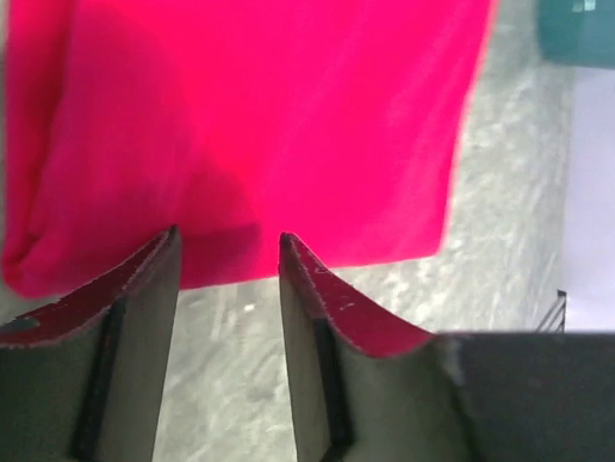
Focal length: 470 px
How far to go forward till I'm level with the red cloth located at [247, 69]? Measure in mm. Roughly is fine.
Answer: 65
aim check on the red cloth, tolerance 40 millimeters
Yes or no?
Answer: yes
